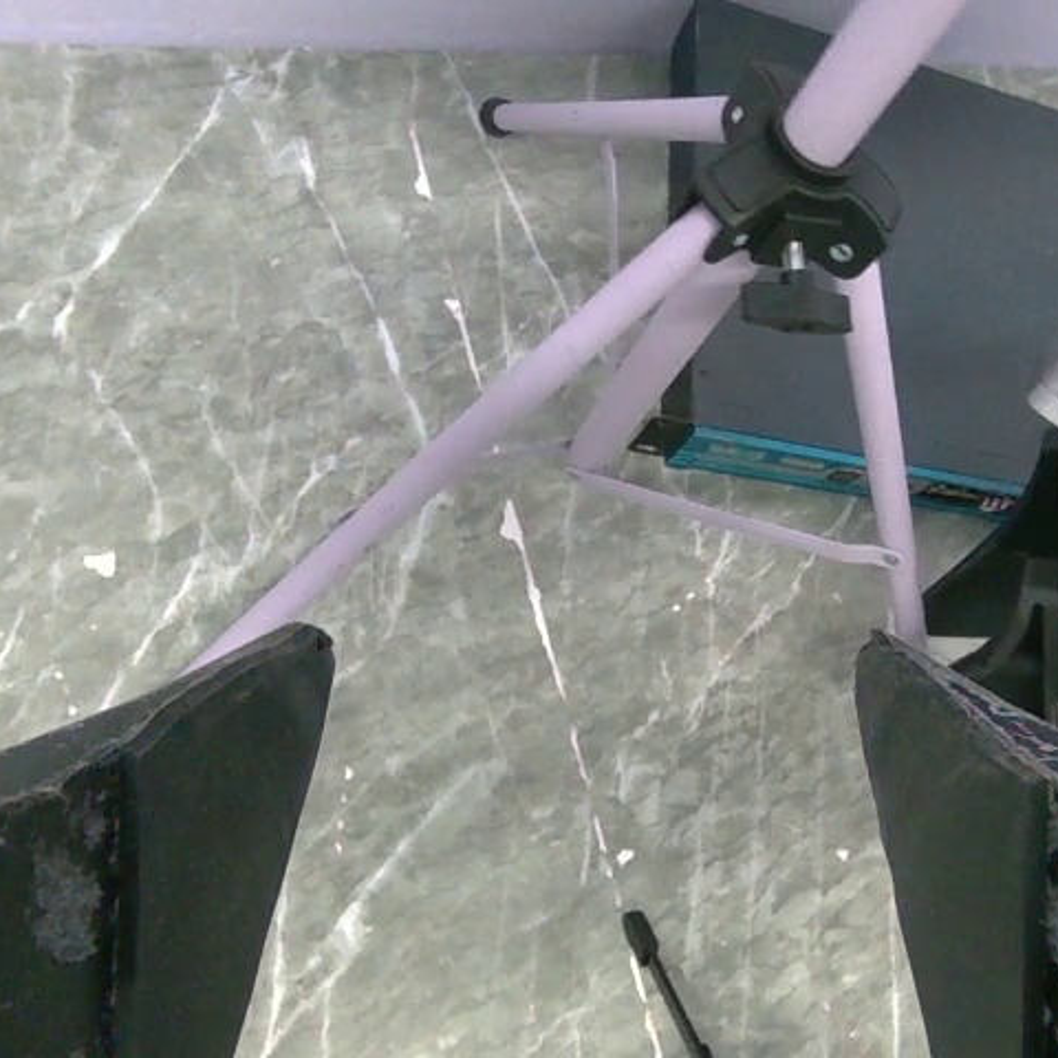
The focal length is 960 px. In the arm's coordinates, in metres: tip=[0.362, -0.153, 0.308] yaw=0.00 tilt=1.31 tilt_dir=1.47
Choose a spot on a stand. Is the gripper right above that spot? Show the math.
Stand: at (796, 208)
Spot straight below the gripper: (381, 829)
Error right in the image ~ 0.061 m
Error up in the image ~ 0.130 m
Image right, in the arm's axes = (cos(yaw), sin(yaw)) = (cos(0.00), sin(0.00)) = (1.000, 0.000)
Image up, in the arm's axes = (-sin(yaw), cos(yaw)) = (0.000, 1.000)
Move = error right * image right + error up * image up = 0.061 * (1.000, 0.000) + 0.130 * (0.000, 1.000) = (0.061, 0.130) m
Target = tip + move = (0.362, -0.153) + (0.061, 0.130) = (0.423, -0.023) m
Distance to move = sqrt(0.061**2 + 0.130**2) = 0.144 m
Lined up (within 0.02 m)? 0.144 >= 0.02, so no
